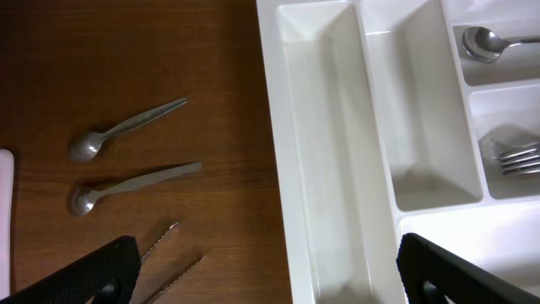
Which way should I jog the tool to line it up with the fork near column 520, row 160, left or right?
right
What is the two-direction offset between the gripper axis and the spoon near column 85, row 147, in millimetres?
left by 183, down by 41
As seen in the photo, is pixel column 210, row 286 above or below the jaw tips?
below
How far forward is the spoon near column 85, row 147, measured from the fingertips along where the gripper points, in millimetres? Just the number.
173
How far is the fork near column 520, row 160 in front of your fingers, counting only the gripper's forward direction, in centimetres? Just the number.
17.8
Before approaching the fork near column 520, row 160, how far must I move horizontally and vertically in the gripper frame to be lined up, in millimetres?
right by 258, down by 58
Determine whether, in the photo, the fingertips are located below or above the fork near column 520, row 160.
below
